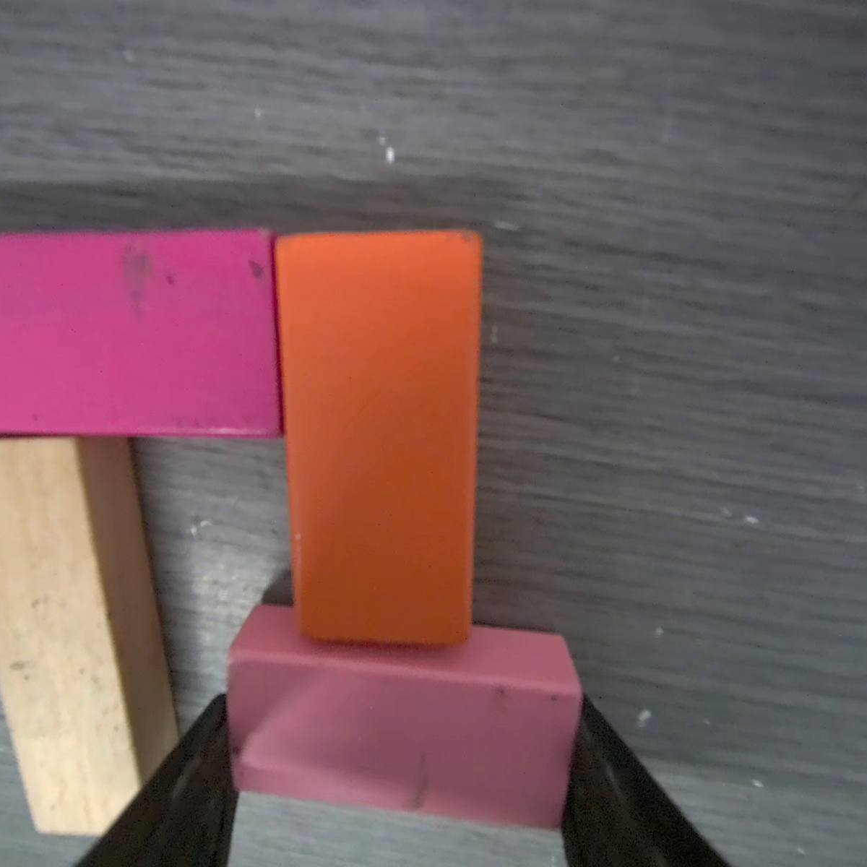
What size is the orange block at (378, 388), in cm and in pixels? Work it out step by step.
Actual span ≈ 5.8 cm
Edges: (378, 233), (378, 641)
Span in pixels = 641 − 233 = 408 px
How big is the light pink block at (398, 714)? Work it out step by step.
Actual span ≈ 5.9 cm
Edges: (228, 696), (575, 734)
Span in pixels = √((575 − 228)² + (734 − 696)²) = 349 px
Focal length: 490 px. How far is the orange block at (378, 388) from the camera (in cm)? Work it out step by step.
Distance from the camera = focal length × actual span / span in pixels = 490 × 5.8 / 408 = 7.0 cm
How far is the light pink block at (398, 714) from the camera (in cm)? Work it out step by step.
Distance from the camera = focal length × actual span / span in pixels = 490 × 5.9 / 349 = 8.3 cm
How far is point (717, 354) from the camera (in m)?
0.080
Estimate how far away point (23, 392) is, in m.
0.076
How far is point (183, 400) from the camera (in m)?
0.074
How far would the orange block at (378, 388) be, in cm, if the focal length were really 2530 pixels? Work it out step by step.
Distance from the camera = focal length × actual span / span in pixels = 2530 × 5.8 / 408 = 36.0 cm
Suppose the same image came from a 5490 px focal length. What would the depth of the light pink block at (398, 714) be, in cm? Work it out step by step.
Distance from the camera = focal length × actual span / span in pixels = 5490 × 5.9 / 349 = 92.8 cm
